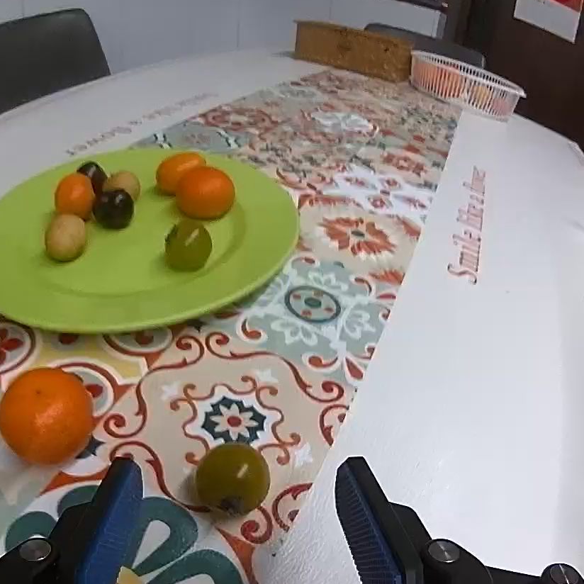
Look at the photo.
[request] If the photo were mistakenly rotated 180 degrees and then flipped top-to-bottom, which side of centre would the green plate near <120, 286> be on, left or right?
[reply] right
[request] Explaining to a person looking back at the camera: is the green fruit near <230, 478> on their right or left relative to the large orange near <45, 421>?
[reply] left
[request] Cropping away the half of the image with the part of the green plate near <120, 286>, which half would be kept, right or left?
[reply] right
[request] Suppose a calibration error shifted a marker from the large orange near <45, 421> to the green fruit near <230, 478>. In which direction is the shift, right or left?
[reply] right
